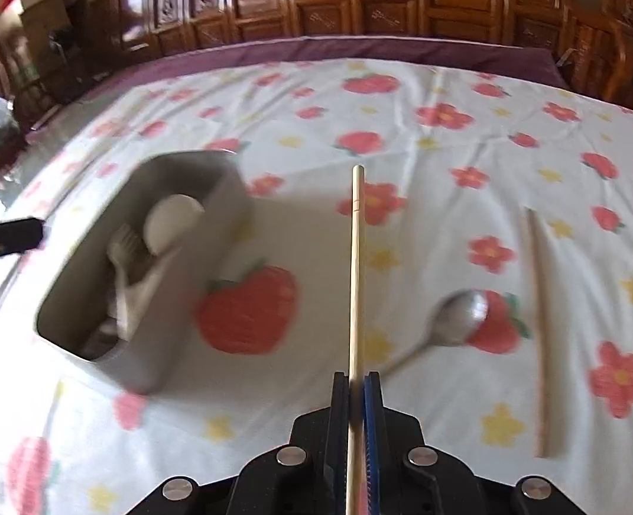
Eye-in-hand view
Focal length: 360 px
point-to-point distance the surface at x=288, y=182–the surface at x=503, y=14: 1013 millimetres
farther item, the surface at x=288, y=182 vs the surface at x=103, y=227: the surface at x=288, y=182
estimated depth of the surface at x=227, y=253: 301 millimetres
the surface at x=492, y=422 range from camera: 177 millimetres
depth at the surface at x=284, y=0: 1063 millimetres
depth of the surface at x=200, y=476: 185 millimetres
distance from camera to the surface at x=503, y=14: 825 millimetres
